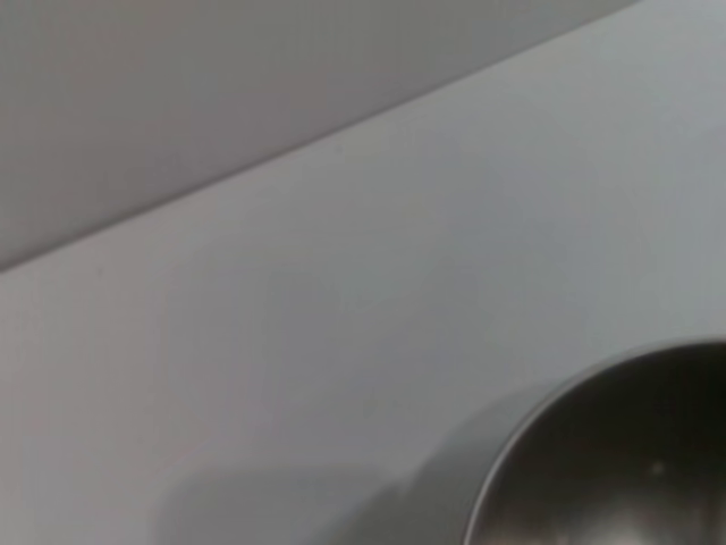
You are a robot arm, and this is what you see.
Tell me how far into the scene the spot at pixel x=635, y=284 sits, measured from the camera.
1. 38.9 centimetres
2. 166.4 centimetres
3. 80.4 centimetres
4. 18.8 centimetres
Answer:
1. 38.9 centimetres
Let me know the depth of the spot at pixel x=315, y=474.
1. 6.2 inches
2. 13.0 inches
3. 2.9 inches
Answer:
2. 13.0 inches
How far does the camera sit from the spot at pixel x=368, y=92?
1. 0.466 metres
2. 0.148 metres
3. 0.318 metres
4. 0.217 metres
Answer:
1. 0.466 metres
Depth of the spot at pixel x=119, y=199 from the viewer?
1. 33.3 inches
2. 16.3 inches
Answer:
2. 16.3 inches
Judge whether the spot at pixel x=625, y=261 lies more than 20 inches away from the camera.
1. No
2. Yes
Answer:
1. No
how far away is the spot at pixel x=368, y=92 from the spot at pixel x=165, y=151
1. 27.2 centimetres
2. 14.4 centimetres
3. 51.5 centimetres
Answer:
2. 14.4 centimetres
